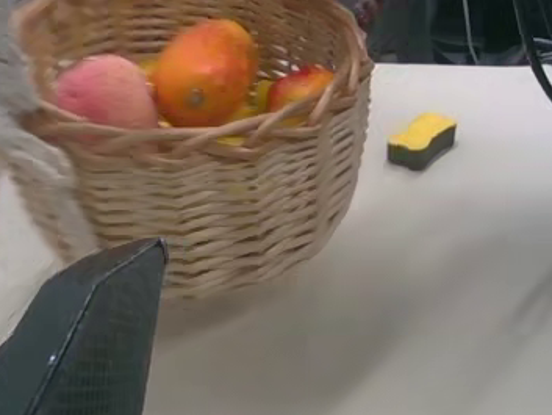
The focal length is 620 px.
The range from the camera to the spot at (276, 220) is 28.0 cm.
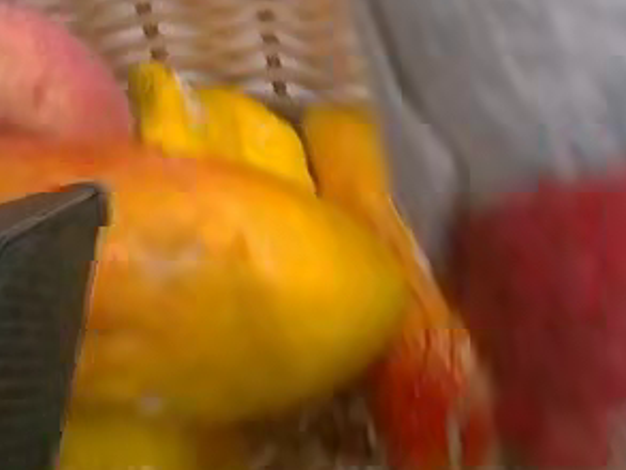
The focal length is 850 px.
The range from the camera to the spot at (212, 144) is 20.3 cm.
